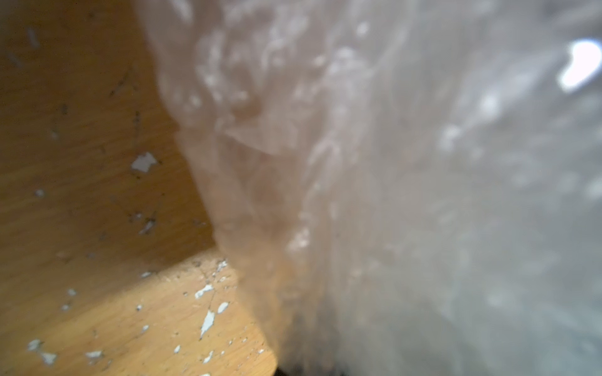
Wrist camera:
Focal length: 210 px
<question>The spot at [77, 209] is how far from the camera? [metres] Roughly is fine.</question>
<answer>approximately 0.07 metres</answer>
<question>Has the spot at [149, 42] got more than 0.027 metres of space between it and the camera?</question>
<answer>yes</answer>
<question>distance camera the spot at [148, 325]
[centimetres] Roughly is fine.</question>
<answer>approximately 10 centimetres</answer>
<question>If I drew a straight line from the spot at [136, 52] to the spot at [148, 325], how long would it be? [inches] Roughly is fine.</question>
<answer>approximately 4 inches</answer>
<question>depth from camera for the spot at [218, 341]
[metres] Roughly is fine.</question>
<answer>approximately 0.12 metres</answer>
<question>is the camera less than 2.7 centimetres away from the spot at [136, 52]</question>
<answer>no</answer>
